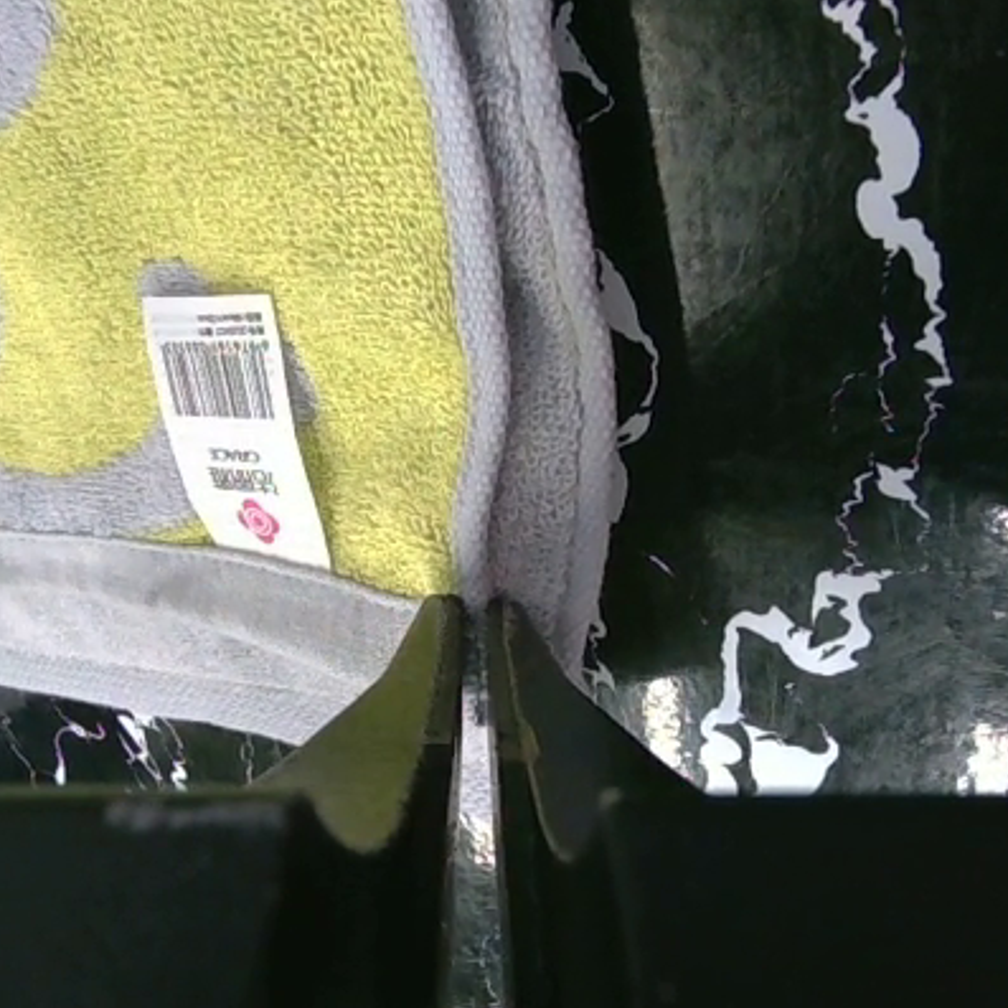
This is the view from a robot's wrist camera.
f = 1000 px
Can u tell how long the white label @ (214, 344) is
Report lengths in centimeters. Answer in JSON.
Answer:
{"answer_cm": 4.7}
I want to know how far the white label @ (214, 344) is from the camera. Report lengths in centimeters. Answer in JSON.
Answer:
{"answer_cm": 16.5}
